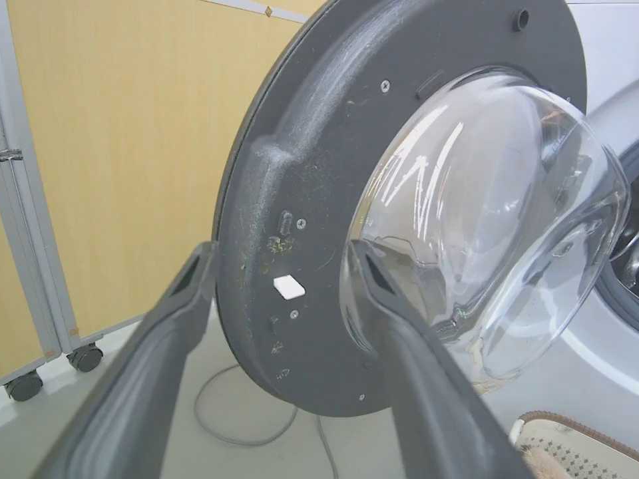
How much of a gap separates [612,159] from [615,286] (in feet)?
1.014

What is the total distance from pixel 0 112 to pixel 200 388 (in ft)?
2.097

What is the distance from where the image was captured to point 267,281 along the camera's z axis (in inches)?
8.52

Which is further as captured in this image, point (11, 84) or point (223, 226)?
point (11, 84)

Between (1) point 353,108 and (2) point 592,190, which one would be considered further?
(2) point 592,190

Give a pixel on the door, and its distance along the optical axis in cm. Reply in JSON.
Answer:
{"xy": [299, 199], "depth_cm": 20.6}

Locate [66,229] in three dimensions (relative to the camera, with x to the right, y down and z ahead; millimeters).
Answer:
(-470, -18, 560)

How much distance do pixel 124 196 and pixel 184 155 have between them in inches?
6.01

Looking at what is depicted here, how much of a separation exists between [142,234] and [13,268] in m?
0.231

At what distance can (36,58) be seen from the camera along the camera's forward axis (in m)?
0.440

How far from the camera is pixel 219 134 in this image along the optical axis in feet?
2.418

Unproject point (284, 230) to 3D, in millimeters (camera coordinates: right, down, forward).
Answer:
(-23, -5, 208)

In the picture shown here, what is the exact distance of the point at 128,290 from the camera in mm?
699

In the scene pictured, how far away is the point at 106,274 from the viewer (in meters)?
0.648

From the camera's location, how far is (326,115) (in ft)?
0.649

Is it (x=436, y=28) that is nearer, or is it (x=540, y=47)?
(x=436, y=28)

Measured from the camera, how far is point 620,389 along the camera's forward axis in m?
0.504

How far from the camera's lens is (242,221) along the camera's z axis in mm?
201
